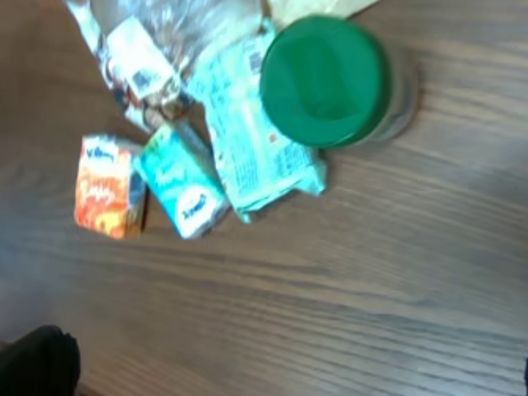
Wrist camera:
Q: Using the usual image convention with the origin at the top-left corner, which has a smaller row index: the green-lidded jar or the orange tissue pack?
A: the green-lidded jar
Q: If someone looks at this photo as it is, which side, right or left, should they search for the orange tissue pack?
A: left
Q: In a re-render with exponential distance fog, which would show weaker contrast, the orange tissue pack or the green-lidded jar?
A: the orange tissue pack
Q: If the orange tissue pack and the green-lidded jar were towed in a line straight toward the camera, would the orange tissue pack be in front?
A: no
Q: Which side edge of the image does the green-lidded jar fail to be nearer to than the orange tissue pack, left or right?
A: left
Q: If rows were numbered upward starting from the bottom edge, which of the green-lidded jar or the orange tissue pack would be in a higher-numbered row?
A: the green-lidded jar
